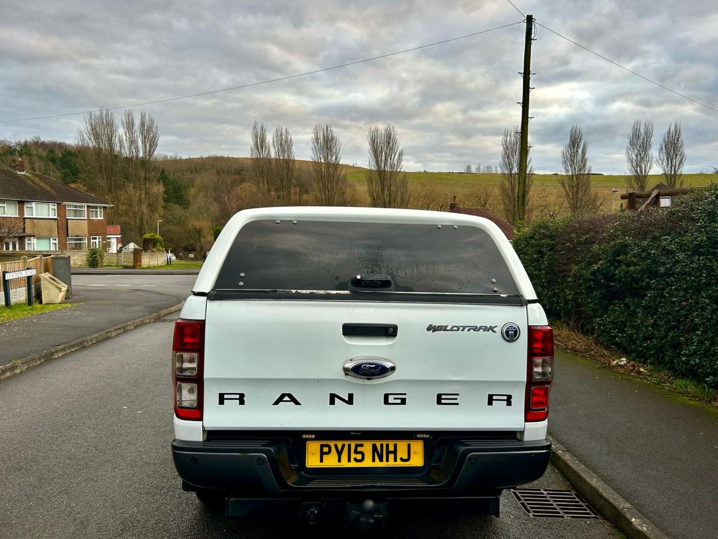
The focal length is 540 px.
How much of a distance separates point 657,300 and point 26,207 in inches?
2013

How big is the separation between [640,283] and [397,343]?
17.7 feet

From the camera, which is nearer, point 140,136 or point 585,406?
point 585,406

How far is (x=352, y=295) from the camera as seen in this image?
2.60 m

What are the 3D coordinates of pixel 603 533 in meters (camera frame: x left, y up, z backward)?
(-1.50, -1.62, -3.31)

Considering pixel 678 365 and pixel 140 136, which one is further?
pixel 140 136

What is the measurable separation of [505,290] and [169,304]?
14.5 m

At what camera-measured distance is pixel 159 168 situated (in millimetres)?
59531

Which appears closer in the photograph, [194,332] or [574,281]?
[194,332]

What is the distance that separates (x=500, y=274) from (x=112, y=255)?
49.6 m

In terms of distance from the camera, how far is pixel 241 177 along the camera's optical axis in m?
78.0

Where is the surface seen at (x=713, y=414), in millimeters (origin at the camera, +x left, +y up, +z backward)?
(-3395, -1388, -5160)

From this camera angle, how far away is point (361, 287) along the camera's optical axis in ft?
8.81

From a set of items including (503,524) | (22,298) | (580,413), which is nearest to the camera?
(503,524)

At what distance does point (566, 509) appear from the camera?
3.65 meters

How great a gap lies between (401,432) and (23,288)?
50.3ft

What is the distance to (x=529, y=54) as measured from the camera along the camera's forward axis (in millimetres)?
15008

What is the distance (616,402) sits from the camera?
5617 millimetres

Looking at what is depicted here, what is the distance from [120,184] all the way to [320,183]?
27818mm

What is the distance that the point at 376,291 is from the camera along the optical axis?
2.63m

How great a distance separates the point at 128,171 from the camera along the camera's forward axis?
191ft

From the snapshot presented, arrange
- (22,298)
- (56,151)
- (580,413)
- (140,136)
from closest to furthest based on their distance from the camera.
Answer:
(580,413)
(22,298)
(140,136)
(56,151)

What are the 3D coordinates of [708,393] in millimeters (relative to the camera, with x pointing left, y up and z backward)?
(-3634, -1285, -5602)
